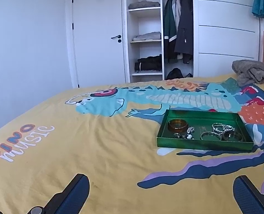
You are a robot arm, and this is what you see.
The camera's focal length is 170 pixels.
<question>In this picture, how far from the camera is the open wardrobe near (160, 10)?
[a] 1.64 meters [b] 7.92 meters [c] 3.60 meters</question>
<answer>a</answer>
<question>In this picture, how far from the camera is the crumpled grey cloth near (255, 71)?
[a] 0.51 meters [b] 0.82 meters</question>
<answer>b</answer>
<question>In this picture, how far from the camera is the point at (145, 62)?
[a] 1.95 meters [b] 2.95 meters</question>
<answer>a</answer>
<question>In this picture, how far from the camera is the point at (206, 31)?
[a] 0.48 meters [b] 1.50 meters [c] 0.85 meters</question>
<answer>b</answer>
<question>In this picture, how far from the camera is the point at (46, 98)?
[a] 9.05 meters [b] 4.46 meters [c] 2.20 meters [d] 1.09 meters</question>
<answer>c</answer>
